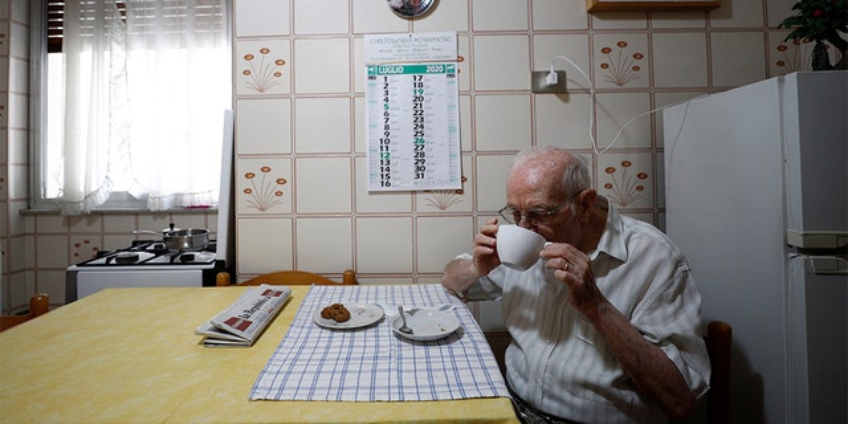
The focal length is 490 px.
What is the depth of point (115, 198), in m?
2.145
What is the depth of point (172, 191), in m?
2.079
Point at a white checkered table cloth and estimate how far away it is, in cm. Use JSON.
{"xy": [379, 354], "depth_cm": 90.4}
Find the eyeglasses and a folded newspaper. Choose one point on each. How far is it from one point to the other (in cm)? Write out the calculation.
Eyeglasses: pixel (533, 213), depth ≈ 102.4 cm
Folded newspaper: pixel (244, 317), depth ≈ 101.2 cm
Gap in the image plane ≈ 64.1 cm
Depth gap = 102.4 - 101.2 = 1.2 cm
Straight-line distance = √(gap in the image plane² + depth gap²) = √(64.1² + 1.2²) = 64.1 cm
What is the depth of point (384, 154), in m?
1.642
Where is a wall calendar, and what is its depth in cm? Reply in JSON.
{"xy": [412, 121], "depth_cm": 162.7}
